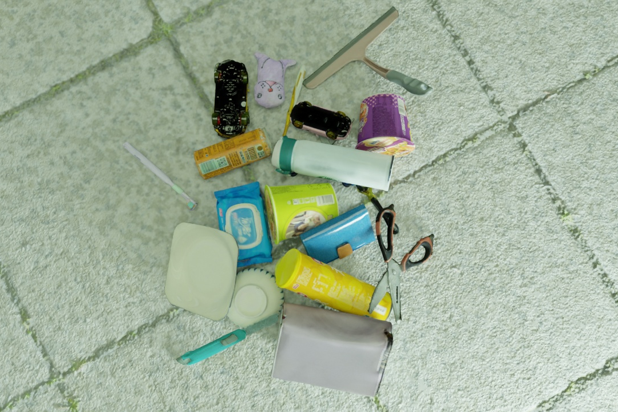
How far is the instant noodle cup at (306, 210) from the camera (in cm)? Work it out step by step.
Opposite edges: (266, 212), (339, 212)
Physical span parallel to the image plane ≈ 13.5 cm
Apparent span = 339 − 266 = 73 px
Focal length ≈ 530 px
Distance = focal length × physical span ÷ apparent span = 530 × 13.5 ÷ 73 = 98.0 cm
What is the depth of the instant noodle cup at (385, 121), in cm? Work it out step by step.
Opposite edges: (385, 93), (385, 154)
Physical span parallel to the image plane ≈ 11.5 cm
Apparent span = 154 − 93 = 61 px
Distance = focal length × physical span ÷ apparent span = 530 × 11.5 ÷ 61 = 99.9 cm
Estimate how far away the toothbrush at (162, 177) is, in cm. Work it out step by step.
Opposite edges: (125, 142), (195, 207)
Physical span parallel to the image plane ≈ 18.5 cm
Apparent span = √((195 − 125)² + (207 − 142)²) = 96 px
Distance = focal length × physical span ÷ apparent span = 530 × 18.5 ÷ 96 = 102.1 cm
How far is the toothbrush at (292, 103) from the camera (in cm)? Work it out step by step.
Opposite edges: (304, 66), (282, 135)
Physical span parallel to the image plane ≈ 14.3 cm
Apparent span = √((304 − 282)² + (135 − 66)²) = 72 px
Distance = focal length × physical span ÷ apparent span = 530 × 14.3 ÷ 72 = 105.3 cm
